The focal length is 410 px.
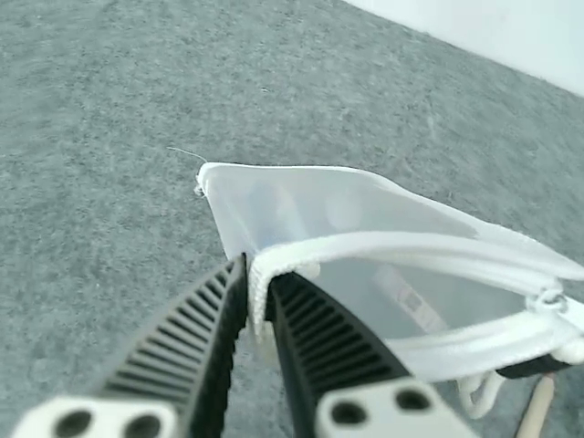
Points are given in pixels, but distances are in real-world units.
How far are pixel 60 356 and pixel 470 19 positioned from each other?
1.592ft

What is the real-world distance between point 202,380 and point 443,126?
390 millimetres

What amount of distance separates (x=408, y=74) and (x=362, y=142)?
0.11 metres

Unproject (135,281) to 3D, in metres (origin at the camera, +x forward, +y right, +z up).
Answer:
(0.286, -0.108, -0.039)

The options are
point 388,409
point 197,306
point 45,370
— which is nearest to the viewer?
point 388,409

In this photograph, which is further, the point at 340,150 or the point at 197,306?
the point at 340,150

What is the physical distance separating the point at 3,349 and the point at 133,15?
0.32 m

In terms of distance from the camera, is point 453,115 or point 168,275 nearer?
point 168,275

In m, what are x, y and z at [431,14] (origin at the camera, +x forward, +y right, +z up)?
(0.452, 0.152, 0.230)

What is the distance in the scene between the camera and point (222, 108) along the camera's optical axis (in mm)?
368

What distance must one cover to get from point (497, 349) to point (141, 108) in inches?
12.74

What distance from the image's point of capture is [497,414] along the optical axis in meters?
0.28

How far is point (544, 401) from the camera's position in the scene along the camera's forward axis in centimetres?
29.0

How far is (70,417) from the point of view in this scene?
0.236 feet

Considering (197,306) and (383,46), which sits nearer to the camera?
(197,306)

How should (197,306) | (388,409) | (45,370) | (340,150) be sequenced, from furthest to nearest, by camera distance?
(340,150), (45,370), (197,306), (388,409)

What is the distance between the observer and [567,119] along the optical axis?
0.45m

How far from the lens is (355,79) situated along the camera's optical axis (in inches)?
16.34

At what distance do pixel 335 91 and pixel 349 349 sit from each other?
13.84 inches

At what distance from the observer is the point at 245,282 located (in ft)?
0.41

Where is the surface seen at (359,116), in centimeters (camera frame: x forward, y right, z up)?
(39.5, 6.6, 10.4)

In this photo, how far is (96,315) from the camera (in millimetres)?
273

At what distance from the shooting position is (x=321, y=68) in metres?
0.41
